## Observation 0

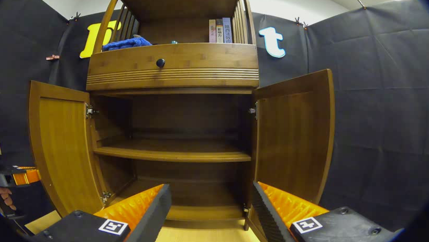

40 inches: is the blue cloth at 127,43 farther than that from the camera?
No
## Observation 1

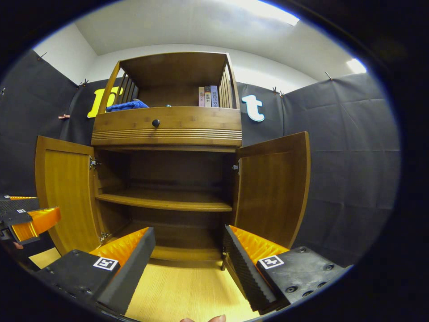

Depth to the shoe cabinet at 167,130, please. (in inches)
17.1 inches
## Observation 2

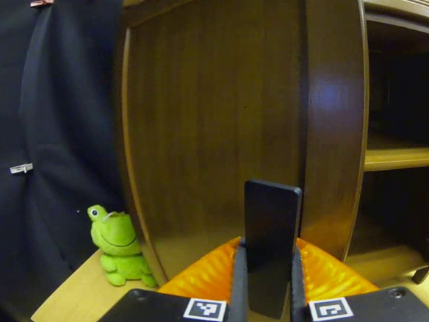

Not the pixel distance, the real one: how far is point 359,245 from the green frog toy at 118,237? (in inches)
21.5 inches
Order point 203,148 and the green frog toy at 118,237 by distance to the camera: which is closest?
Point 203,148
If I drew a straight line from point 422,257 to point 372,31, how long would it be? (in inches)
21.4 inches
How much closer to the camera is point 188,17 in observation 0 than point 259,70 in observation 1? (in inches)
18.5 inches
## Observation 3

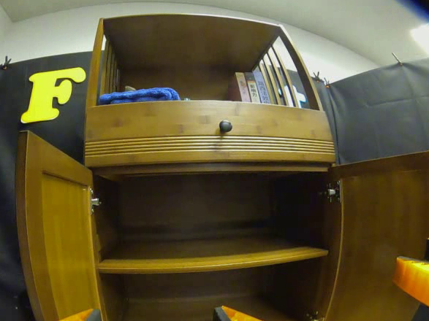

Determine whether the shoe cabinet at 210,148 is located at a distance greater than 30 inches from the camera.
No
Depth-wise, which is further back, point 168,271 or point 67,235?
Point 168,271
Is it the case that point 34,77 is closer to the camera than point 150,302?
No
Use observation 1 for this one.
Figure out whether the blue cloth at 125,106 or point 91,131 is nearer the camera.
The blue cloth at 125,106
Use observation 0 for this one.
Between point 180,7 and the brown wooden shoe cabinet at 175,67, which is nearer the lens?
The brown wooden shoe cabinet at 175,67
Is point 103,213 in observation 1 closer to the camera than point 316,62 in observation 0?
Yes
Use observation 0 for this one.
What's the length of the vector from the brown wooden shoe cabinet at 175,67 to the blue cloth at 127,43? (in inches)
8.9 inches
